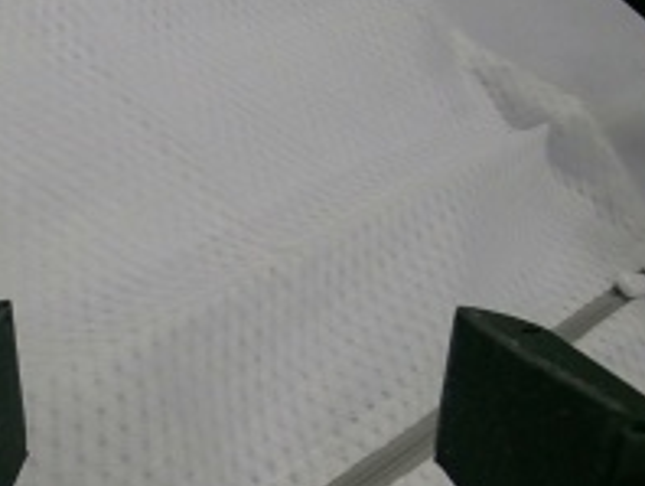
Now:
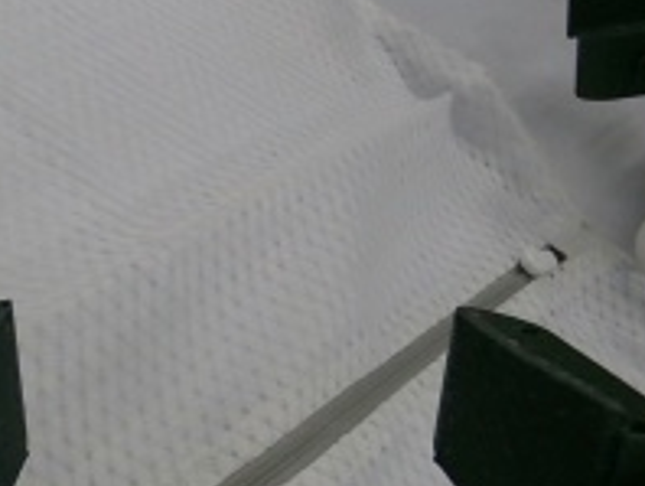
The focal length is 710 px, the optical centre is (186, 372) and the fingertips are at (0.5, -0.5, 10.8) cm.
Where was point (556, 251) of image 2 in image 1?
out of view
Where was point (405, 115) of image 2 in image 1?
[503, 144]
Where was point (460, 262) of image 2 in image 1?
[559, 282]
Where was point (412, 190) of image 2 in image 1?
[512, 214]
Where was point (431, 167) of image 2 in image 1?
[529, 194]
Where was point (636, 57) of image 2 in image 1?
out of view
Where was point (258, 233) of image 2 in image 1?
[378, 245]
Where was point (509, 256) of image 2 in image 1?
[605, 278]
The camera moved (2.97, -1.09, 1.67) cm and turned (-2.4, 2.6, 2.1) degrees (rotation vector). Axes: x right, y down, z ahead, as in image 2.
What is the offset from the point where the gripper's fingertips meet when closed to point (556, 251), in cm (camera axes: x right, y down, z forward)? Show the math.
Match in image 1: out of view, so can't triangulate
Estimated depth ≈ 28.4 cm
Right of the camera = (x - centre x) · depth / focal length = (556 - 186) · 28.4 / 710 = 14.8 cm
Down from the camera = (y - centre y) · depth / focal length = (251 - 372) · 28.4 / 710 = -4.8 cm
Offset = (right, down, depth) - fingertips = (14.8, -4.8, 28.4) - (0.5, -0.5, 10.8) = (14.3, -4.3, 17.6) cm
Would closing now pinch that exact spot? no
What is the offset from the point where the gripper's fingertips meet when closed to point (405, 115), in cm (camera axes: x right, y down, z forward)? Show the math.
Match in image 1: (503, 144)
Lens distortion: small
With the camera's turn undone = (503, 144) rotated by (2.4, -2.6, -2.1) degrees = (460, 104)
Disparity in x = 460 - 405 = 55 px
Pixels from centre = 460 - 186 = 274 px
Depth = (focal length · move right - pixels from centre · move ahead) / disparity = (710 · 2.97 - 274 · 1.67) / 55 = (2108.7 - 457.58) / 55 = 1651.12 / 55 = 30.0 cm
Right of the camera = (x - centre x) · depth / focal length = (405 - 186) · 30.0 / 710 = 9.3 cm
Down from the camera = (y - centre y) · depth / focal length = (115 - 372) · 30.0 / 710 = -10.9 cm
Offset = (right, down, depth) - fingertips = (9.3, -10.9, 30.0) - (0.5, -0.5, 10.8) = (8.8, -10.4, 19.2) cm
Would closing now pinch that exact spot? no
